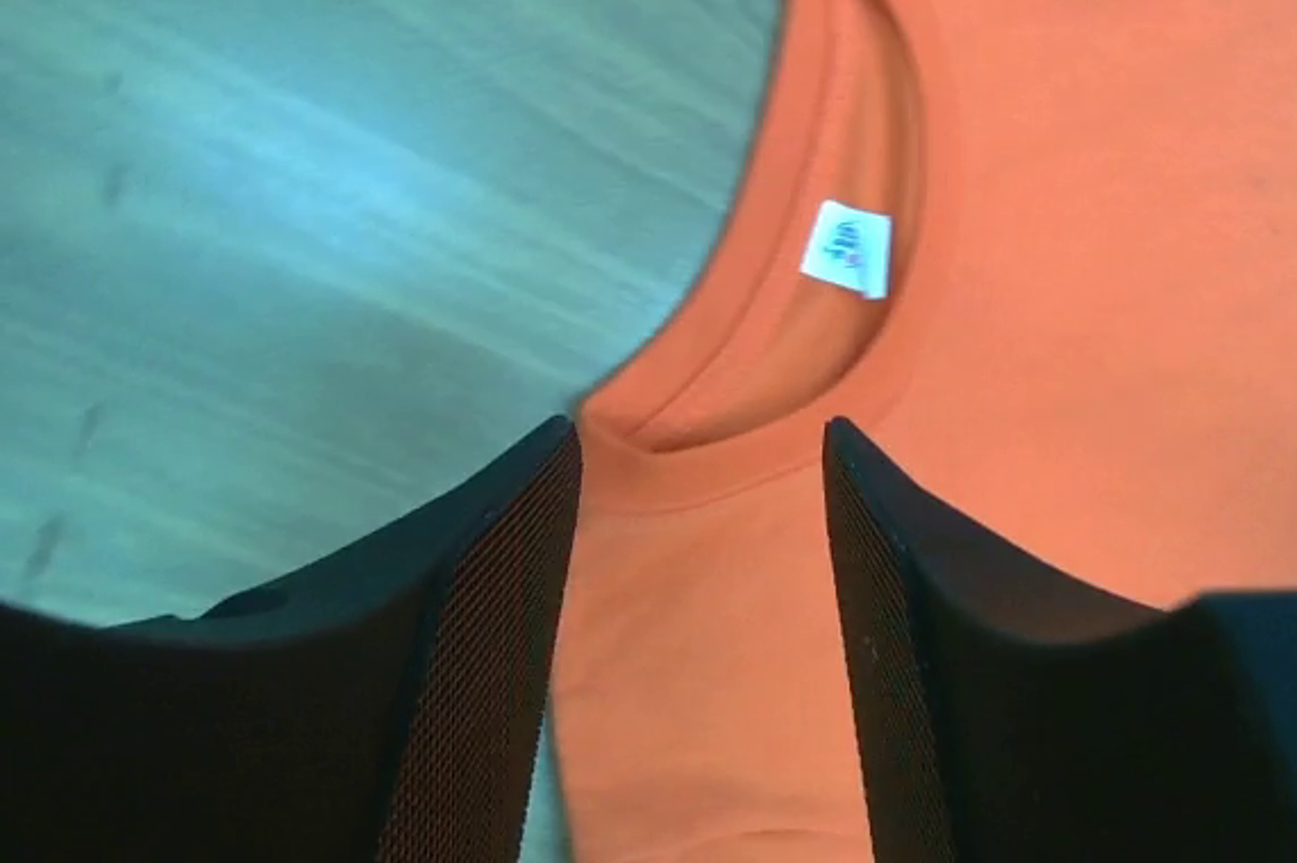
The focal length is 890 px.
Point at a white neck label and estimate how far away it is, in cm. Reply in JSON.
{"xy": [846, 255], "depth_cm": 28.7}
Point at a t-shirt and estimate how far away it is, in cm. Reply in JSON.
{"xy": [1102, 46], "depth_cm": 32.3}
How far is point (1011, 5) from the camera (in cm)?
30.8
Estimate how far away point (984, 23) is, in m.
0.305
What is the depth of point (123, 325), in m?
0.217
